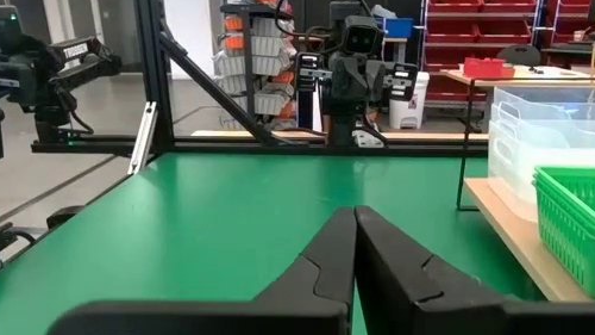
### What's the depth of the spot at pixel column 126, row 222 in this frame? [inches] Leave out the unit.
20

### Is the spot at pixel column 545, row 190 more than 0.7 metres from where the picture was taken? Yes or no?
No

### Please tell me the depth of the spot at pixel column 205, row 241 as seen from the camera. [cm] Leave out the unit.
46

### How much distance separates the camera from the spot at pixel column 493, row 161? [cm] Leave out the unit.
47

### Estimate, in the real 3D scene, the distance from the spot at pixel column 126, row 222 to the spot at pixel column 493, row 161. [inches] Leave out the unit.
19

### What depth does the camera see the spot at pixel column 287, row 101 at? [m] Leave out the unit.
2.86

